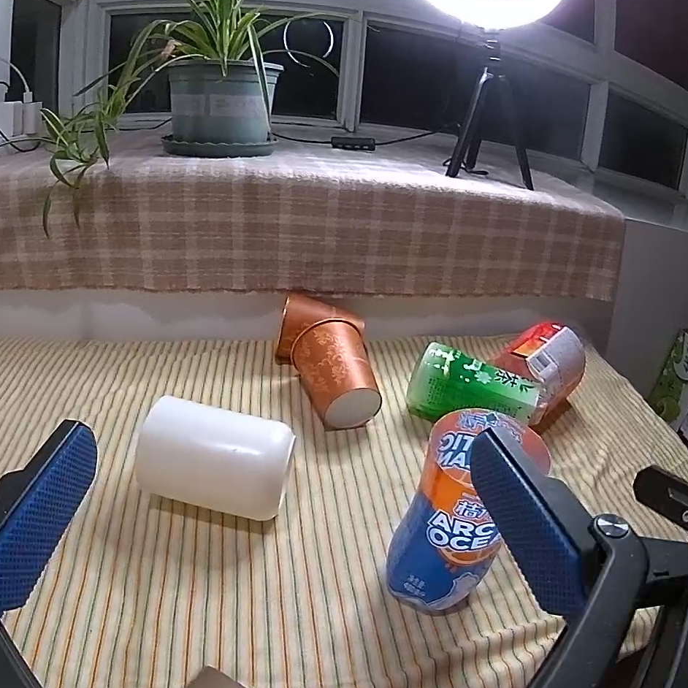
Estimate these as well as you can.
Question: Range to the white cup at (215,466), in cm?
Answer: 26.2 cm

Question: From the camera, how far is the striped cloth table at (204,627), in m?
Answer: 0.211 m

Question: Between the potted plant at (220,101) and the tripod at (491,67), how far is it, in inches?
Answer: 14.0 in

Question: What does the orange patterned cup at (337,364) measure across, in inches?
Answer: 2.5 in

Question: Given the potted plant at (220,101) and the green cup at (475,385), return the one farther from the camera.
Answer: The potted plant

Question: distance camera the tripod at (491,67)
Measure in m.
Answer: 0.487 m

